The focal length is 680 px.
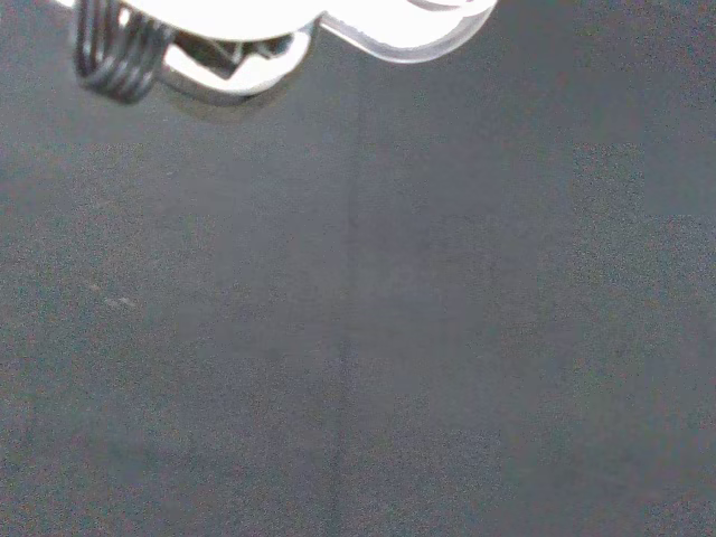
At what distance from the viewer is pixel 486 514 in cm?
30.3

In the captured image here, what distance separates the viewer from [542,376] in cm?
34.8

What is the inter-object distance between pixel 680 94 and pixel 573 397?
289 millimetres

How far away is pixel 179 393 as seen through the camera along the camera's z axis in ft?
0.923

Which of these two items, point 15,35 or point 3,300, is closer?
point 3,300

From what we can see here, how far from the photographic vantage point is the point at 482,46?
461mm

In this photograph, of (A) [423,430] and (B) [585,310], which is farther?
(B) [585,310]

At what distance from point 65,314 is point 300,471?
0.378 feet

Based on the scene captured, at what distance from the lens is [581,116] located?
461 mm

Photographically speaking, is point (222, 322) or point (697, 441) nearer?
point (222, 322)

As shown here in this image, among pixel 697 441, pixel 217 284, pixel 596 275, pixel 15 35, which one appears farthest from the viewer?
pixel 596 275

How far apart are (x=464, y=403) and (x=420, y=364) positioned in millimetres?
28

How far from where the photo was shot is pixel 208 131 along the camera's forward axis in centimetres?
34.9

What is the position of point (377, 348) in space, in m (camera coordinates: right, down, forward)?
(0.008, 0.037, 0.323)

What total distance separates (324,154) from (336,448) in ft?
0.519

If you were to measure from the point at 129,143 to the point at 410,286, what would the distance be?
0.503ft

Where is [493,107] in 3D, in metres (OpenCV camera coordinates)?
(0.084, -0.103, 0.435)

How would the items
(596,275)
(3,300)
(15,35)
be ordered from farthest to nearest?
1. (596,275)
2. (15,35)
3. (3,300)

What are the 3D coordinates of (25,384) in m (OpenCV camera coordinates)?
(-0.128, 0.044, 0.263)

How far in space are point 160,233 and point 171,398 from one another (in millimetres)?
78

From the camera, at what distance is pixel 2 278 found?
0.279 metres

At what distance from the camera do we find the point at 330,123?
38.0 cm

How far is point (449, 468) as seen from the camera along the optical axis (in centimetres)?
30.7
